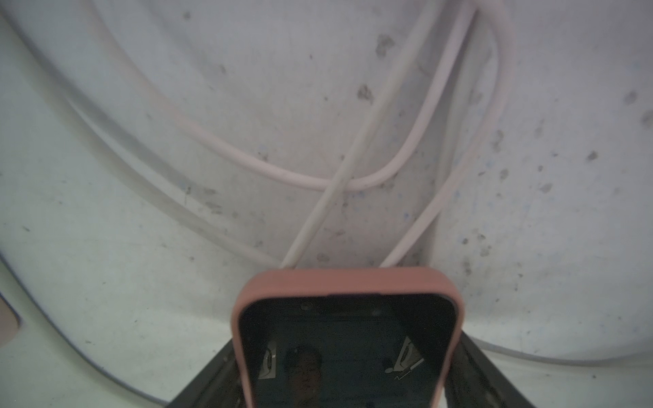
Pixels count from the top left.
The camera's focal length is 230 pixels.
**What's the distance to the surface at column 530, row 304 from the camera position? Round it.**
4 in

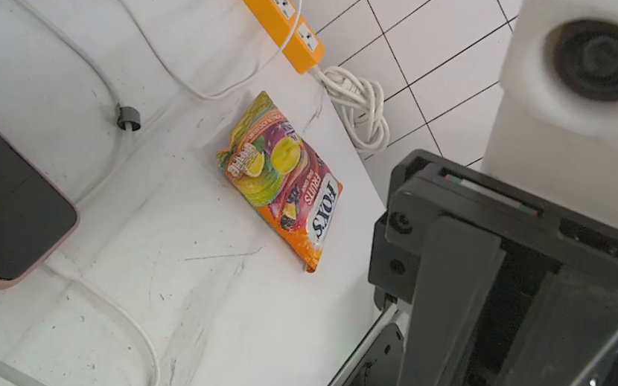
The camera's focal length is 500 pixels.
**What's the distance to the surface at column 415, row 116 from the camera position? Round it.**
29 in

